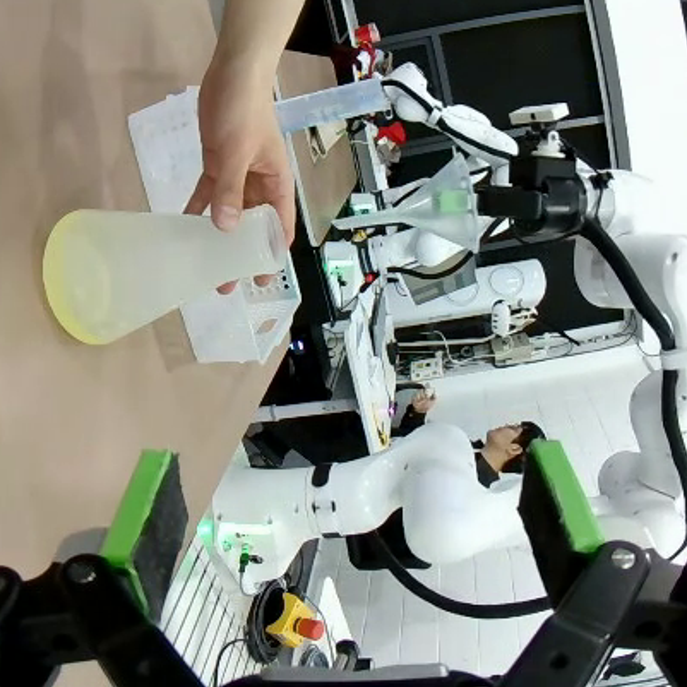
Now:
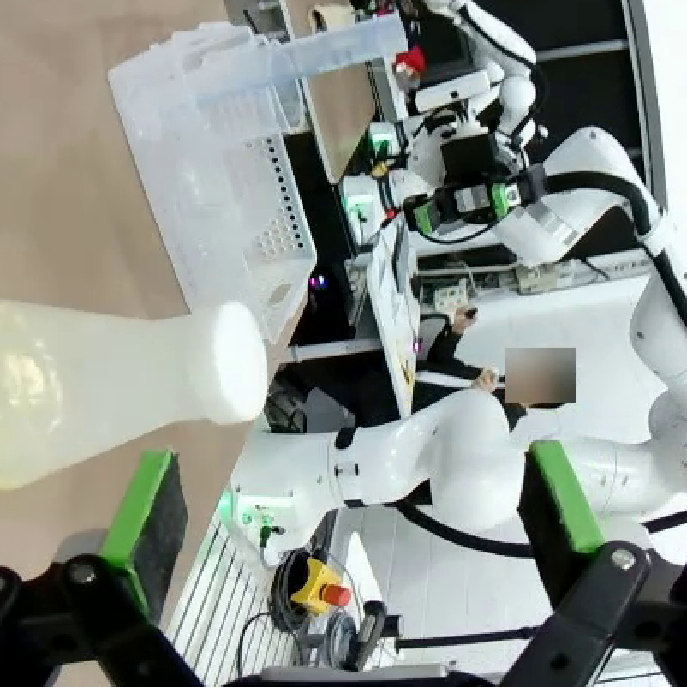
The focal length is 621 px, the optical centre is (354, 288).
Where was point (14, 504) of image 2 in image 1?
[34, 470]
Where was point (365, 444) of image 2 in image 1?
[341, 479]
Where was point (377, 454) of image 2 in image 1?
[352, 487]
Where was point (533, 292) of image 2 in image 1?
[508, 364]
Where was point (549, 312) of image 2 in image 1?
[523, 383]
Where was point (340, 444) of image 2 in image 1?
[316, 482]
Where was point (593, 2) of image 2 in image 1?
[571, 77]
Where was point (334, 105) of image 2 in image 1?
[318, 172]
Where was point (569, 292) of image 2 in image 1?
[544, 363]
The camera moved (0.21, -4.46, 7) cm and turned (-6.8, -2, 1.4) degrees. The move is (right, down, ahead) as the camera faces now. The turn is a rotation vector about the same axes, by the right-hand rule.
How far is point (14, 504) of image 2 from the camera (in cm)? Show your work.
Match in image 1: (34, 470)
Lens distortion: too large to triangulate
Depth ≈ 30.6 cm
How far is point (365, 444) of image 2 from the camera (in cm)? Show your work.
Match in image 1: (341, 479)
Lens distortion: small
Corrected for the turn = (341, 479) rotated by (6.8, 2, -1.4) degrees = (366, 401)
Shift in y = 401 - 444 = -43 px
Pixels from centre = 401 - 288 = 113 px
Depth = (focal length · move down - pixels from centre · move ahead) / shift = (621 · (-4.46) - 113 · 7) / (-43) = (-2769.66 - 791) / (-43) = -3560.66 / (-43) = 82.8 cm
